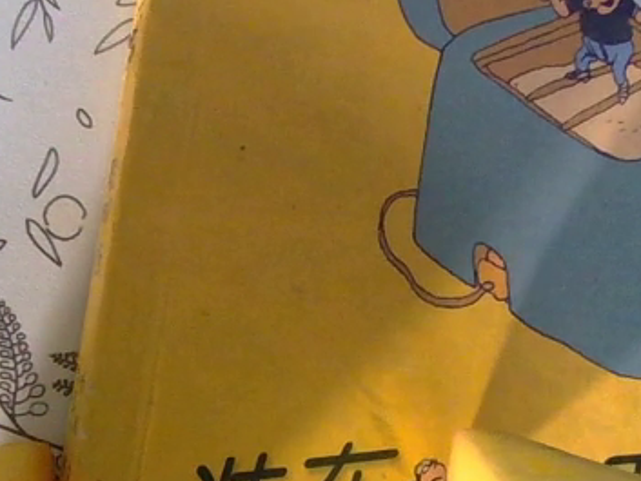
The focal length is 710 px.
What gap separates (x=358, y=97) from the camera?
9.6 centimetres

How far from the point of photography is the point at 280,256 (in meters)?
0.093

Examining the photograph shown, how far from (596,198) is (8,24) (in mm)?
89

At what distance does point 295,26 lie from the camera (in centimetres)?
9.4

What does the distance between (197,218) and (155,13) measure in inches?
1.06

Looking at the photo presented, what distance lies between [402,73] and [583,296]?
0.142ft

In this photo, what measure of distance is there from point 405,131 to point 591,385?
4.8cm

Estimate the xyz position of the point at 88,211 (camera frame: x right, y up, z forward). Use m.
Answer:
(-0.032, 0.004, 0.095)

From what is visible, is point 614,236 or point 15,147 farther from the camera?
point 614,236

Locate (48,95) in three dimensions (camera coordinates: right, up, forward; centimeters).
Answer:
(-3.7, 2.0, 9.3)

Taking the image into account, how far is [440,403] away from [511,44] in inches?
2.06

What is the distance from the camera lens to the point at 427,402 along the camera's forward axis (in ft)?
0.332

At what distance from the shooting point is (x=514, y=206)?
105mm

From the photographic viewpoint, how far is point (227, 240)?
0.300 feet

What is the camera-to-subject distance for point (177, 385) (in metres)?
0.089

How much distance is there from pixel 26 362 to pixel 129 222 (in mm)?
25

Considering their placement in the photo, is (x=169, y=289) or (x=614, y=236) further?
(x=614, y=236)

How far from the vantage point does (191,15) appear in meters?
0.089

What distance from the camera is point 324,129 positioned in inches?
3.74

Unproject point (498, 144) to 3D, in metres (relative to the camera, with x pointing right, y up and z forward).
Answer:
(0.025, 0.014, 0.104)
